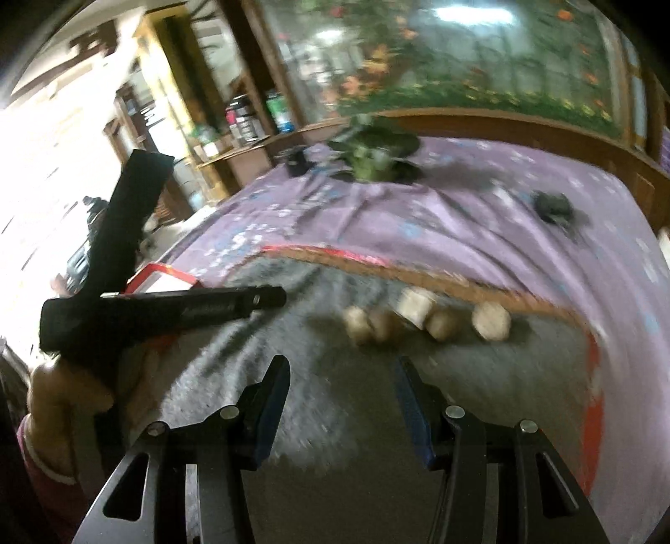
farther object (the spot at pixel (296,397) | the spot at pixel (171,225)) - the spot at pixel (171,225)
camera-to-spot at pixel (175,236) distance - 2931 millimeters
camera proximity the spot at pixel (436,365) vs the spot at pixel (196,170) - the spot at pixel (436,365)
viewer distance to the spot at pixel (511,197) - 273 millimeters
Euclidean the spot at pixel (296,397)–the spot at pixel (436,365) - 103 millimeters
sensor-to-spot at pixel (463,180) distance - 333 millimeters
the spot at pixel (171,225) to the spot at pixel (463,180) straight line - 4289 millimeters
